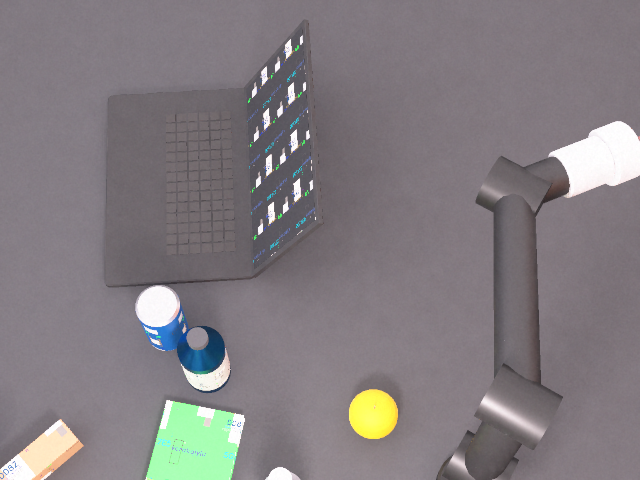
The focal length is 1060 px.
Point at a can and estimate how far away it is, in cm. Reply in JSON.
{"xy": [161, 316], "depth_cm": 155.6}
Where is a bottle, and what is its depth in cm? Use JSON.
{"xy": [204, 359], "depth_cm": 151.9}
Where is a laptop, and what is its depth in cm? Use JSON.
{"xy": [213, 176], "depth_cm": 177.2}
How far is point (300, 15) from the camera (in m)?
1.919
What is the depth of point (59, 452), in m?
1.558
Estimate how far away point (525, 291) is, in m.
1.321
